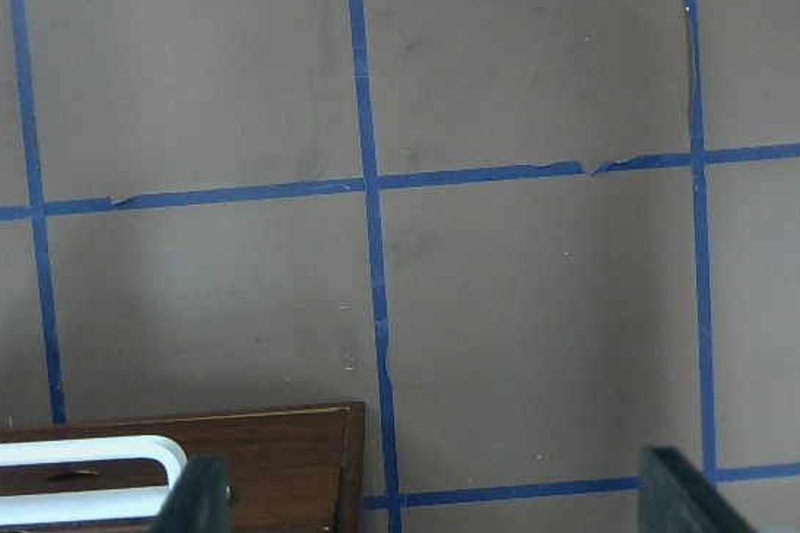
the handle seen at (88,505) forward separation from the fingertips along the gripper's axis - 17cm
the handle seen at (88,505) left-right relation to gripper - left
